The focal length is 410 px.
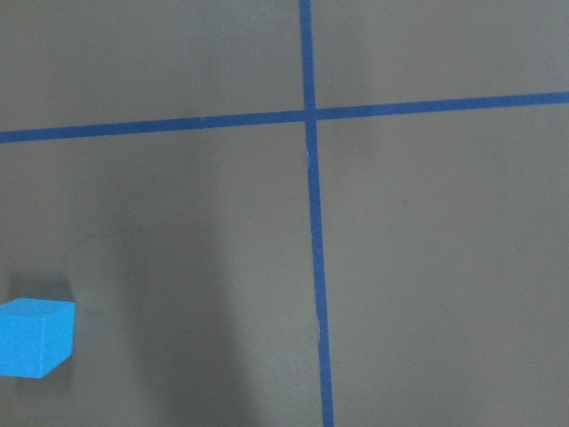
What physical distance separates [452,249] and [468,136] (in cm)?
10.0

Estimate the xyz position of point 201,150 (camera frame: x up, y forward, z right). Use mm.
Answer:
(52, 352, -71)

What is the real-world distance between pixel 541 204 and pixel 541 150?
0.156ft

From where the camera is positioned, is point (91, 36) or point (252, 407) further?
point (252, 407)

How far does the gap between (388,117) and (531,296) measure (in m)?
0.208

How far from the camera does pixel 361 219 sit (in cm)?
36.0

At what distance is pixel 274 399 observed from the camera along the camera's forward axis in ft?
1.206

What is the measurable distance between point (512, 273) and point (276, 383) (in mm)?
234

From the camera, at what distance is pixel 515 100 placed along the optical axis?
360 millimetres

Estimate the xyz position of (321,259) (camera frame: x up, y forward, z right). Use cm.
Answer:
(-4.2, 36.2, 3.2)

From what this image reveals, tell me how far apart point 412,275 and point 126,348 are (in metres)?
0.261

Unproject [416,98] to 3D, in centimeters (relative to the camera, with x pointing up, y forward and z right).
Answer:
(9.9, 35.6, 11.4)

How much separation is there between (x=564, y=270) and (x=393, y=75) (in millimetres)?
235

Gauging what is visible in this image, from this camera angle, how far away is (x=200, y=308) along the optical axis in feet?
1.181

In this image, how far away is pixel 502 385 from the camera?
0.375 meters

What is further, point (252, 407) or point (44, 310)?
point (252, 407)

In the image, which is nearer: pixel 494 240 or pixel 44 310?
pixel 44 310

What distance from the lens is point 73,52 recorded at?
1.127 feet

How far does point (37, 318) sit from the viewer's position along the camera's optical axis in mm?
321

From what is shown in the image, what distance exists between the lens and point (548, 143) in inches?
14.28

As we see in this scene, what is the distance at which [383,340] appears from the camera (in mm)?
368
